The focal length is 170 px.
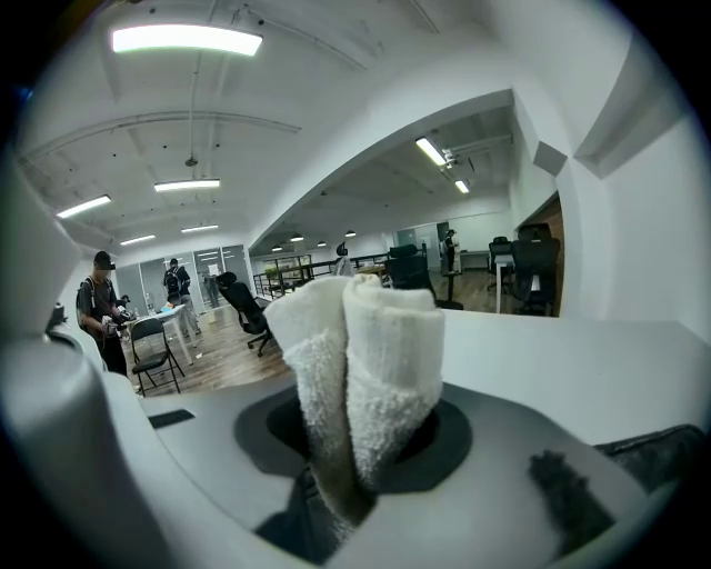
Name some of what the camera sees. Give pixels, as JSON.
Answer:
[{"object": "folded white cloth", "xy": [356, 367]}]

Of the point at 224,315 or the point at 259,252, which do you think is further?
the point at 259,252

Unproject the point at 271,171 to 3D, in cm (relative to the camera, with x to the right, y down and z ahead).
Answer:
(-206.1, -273.6, 330.0)

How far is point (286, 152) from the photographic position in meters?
2.693

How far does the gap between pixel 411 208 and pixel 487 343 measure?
5471 millimetres

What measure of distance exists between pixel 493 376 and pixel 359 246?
5251 mm

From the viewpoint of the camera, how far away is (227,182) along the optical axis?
3.455 meters

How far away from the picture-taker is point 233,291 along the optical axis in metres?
1.611

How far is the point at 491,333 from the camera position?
0.358 metres

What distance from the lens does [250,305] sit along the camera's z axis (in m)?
1.758

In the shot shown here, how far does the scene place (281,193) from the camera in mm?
3120

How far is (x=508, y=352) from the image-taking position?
0.883ft

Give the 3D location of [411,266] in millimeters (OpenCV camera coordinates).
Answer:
(627, -229, 1889)

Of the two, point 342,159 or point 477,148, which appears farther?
point 477,148

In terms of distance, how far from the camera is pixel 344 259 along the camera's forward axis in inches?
83.34

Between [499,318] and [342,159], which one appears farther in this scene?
[342,159]

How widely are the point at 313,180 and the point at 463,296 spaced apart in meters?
3.412

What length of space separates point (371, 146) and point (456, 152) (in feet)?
7.393
